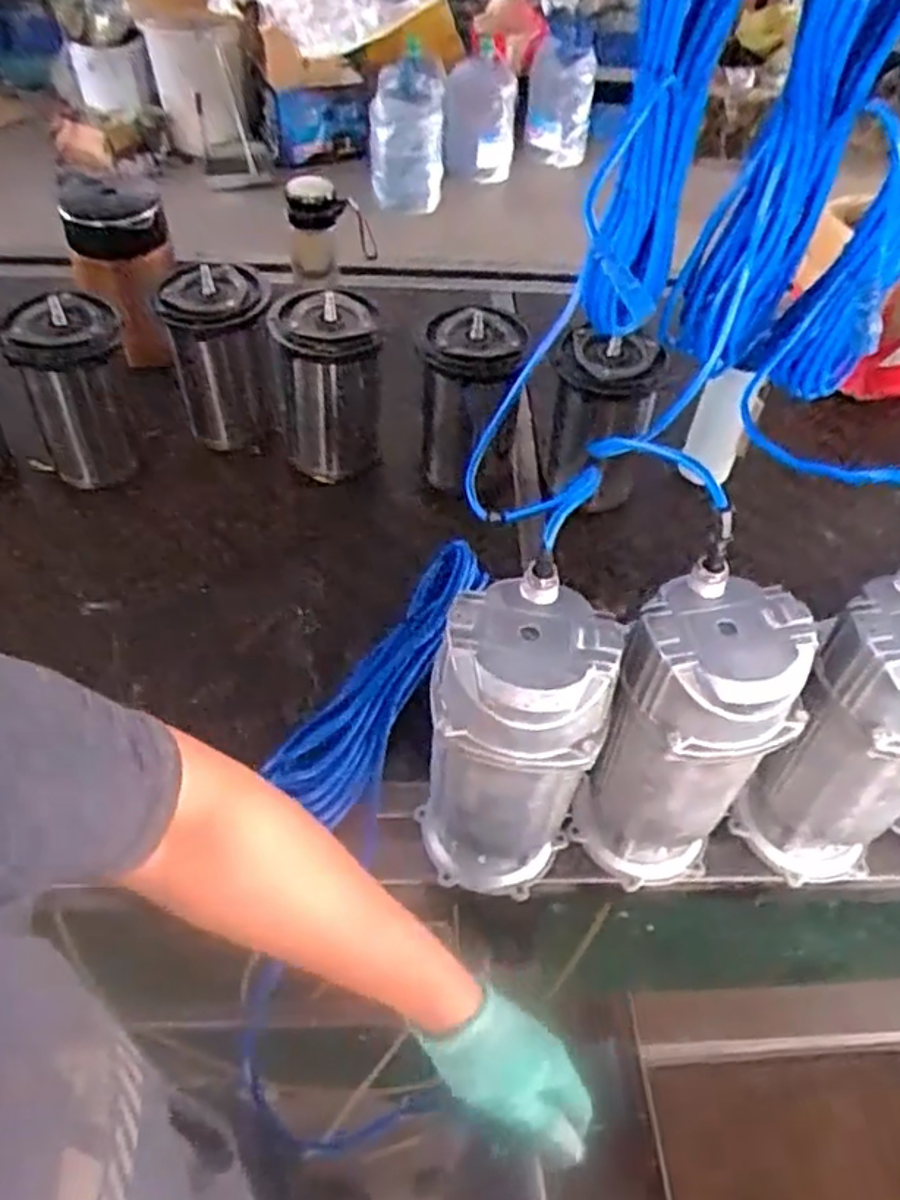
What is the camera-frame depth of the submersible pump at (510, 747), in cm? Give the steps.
Edges: (547, 560), (476, 892)
Physical size parallel to the image plane ≈ 27.5 cm
Size in pixels = √((547 − 476)² + (892 − 560)²) = 340 px
Focal length ≈ 850 px
Depth = focal length × physical size / size in pixels = 850 × 27.5 / 340 = 68.8 cm
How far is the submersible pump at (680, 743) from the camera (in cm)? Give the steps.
Edges: (726, 567), (624, 884)
Physical size parallel to the image plane ≈ 27.2 cm
Size in pixels = √((726 − 624)² + (884 − 567)²) = 333 px
Depth = focal length × physical size / size in pixels = 850 × 27.2 / 333 = 69.4 cm
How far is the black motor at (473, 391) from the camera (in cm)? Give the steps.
Edges: (479, 304), (451, 496)
Physical size parallel to the image plane ≈ 24.4 cm
Size in pixels = √((479 − 451)² + (496 − 304)²) = 194 px
Depth = focal length × physical size / size in pixels = 850 × 24.4 / 194 = 106.9 cm
